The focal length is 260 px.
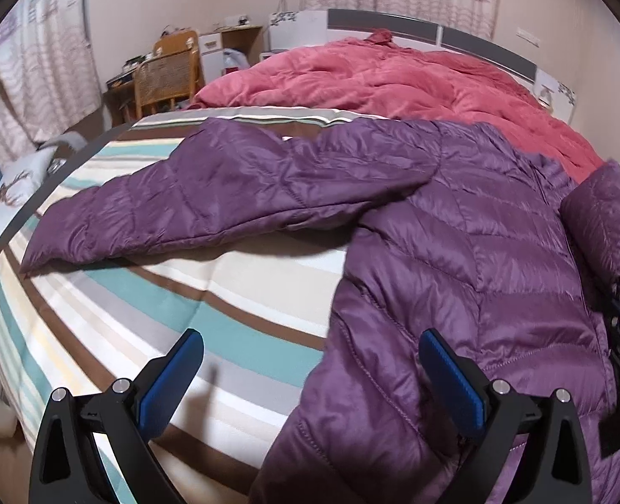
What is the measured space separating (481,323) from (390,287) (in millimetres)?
54

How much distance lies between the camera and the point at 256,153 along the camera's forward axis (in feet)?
0.613

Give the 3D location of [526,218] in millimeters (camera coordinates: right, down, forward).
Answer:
(195, -32, 173)

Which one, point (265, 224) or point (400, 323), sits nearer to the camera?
point (400, 323)

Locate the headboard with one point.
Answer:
(437, 27)

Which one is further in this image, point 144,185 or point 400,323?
point 144,185

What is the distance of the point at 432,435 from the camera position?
0.080m

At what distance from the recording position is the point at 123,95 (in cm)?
113.9

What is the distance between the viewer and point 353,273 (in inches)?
5.68

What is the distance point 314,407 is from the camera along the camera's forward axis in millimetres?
90

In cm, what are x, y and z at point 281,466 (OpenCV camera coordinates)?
(-1.2, 8.8, 8.0)

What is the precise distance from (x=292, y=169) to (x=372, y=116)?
0.235 meters

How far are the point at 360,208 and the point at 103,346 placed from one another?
0.673 ft

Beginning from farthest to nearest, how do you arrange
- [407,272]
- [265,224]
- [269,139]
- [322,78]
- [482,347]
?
[322,78], [269,139], [265,224], [407,272], [482,347]

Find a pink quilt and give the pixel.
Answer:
(395,82)

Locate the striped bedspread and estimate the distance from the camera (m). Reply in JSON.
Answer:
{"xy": [162, 289], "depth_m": 0.165}

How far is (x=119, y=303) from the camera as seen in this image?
6.14 inches

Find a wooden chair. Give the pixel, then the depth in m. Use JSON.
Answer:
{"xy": [171, 78], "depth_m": 0.930}

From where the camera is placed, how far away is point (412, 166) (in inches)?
8.11

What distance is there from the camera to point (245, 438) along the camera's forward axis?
0.104m

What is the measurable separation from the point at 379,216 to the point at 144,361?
18.1 cm
